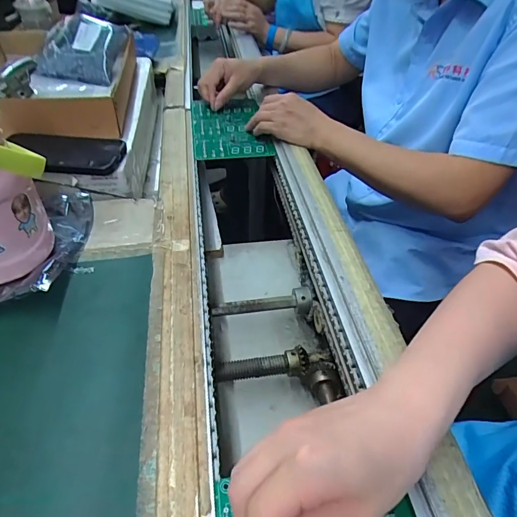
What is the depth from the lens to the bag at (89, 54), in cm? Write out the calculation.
Edge pixels: (47, 35), (119, 56)
True size parallel to the image plane ≈ 13.3 cm
Apparent size = sqrt((119 - 47)^2 + (56 - 35)^2) = 75 px
Focal length ≈ 400 px
Distance from the camera = focal length * true size / apparent size = 400 * 13.3 / 75 = 70.9 cm
